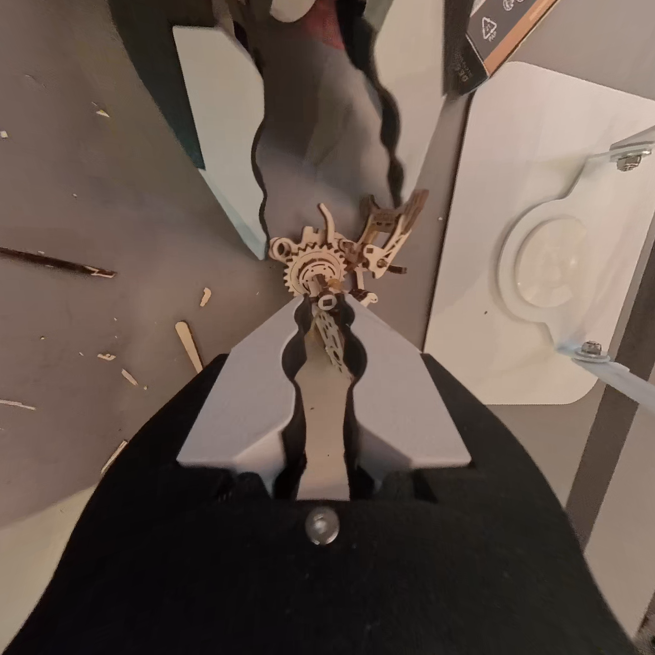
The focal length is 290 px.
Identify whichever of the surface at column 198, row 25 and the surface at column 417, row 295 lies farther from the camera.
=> surface at column 417, row 295
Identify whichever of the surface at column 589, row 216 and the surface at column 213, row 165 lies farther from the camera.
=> surface at column 589, row 216
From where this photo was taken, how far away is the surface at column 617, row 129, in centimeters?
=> 19.7
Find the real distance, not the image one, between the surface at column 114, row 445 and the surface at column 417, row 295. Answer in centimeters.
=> 22.4
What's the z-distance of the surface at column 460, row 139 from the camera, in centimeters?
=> 18.2
